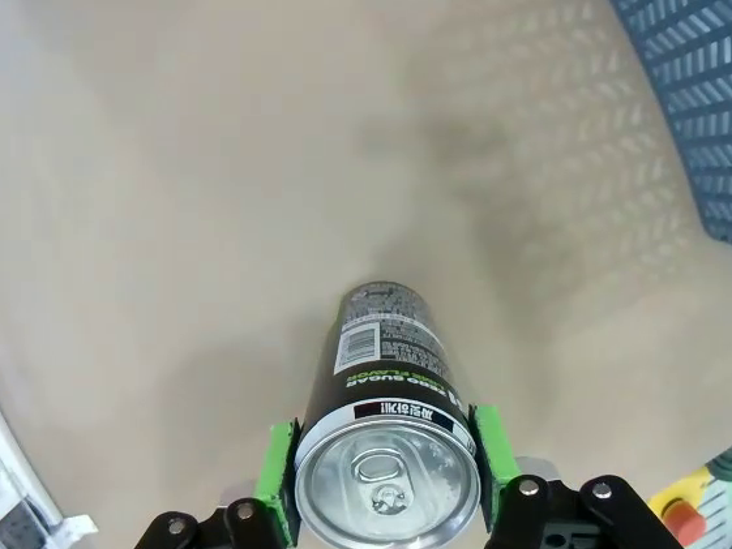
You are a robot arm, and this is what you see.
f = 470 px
(1) Please tell me the depth of pixel (x=698, y=127) as seen from the camera. Report lengths in cm.
Solution: 20.6 cm
(2) Between pixel (x=726, y=438) and pixel (x=333, y=458), which is at greater depth?
Solution: pixel (x=726, y=438)
(3) Tell me how far into the scene pixel (x=701, y=175) sits, measured from the camera. Report lengths in cm.
Solution: 22.5 cm
(4) What's the range from the camera to pixel (x=484, y=1) in cm?
Solution: 23.3 cm
(5) Give the 3D distance separating pixel (x=726, y=438) and pixel (x=48, y=262). Report lengths in cm.
Solution: 49.9 cm
(6) the depth at pixel (x=154, y=106) in cm?
Solution: 24.8 cm
(7) what is distance between pixel (x=333, y=458) and pixel (x=484, y=1)
Report lengths in cm.
Solution: 24.4 cm
(8) How far away from the viewer does pixel (x=48, y=262) sit in cm?
Solution: 26.5 cm
